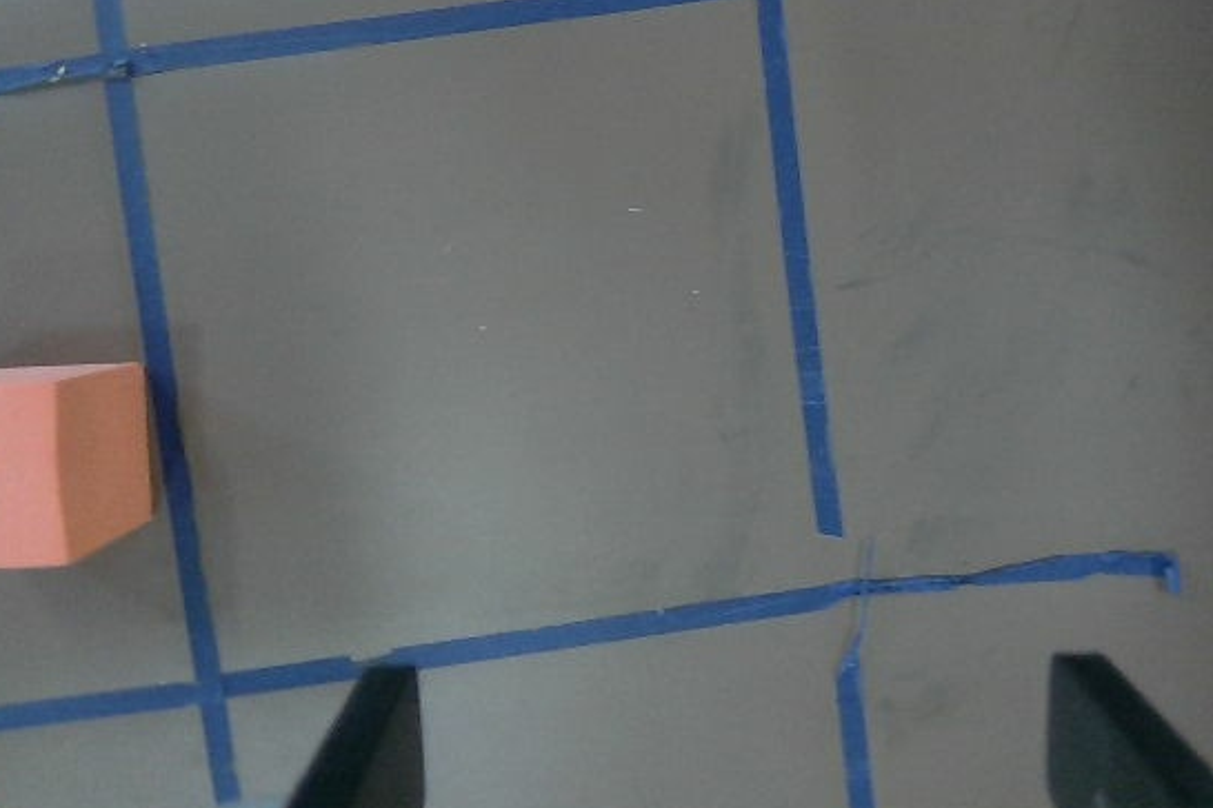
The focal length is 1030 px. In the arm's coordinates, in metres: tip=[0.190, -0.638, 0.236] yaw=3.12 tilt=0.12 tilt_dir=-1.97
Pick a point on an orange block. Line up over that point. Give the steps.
Orange block: pixel (41, 447)
Spot straight below the gripper: (663, 466)
Offset right in the picture ≈ -0.200 m
Offset up in the picture ≈ 0.021 m
Picture right, in the arm's axes = (cos(yaw), sin(yaw)) = (cos(3.12), sin(3.12)) = (-1.000, 0.022)
Picture up, in the arm's axes = (-sin(yaw), cos(yaw)) = (-0.022, -1.000)
Move = offset right × picture right + offset up × picture up = -0.200 × (-1.000, 0.022) + 0.021 × (-0.022, -1.000) = (0.200, -0.025) m
New position = tip + move = (0.190, -0.638) + (0.200, -0.025) = (0.390, -0.663) m
Length of the move = √(0.200² + (-0.025)²) = 0.202 m
Lined up before the move (within 0.02 m)? 0.202 ≥ 0.02, so no
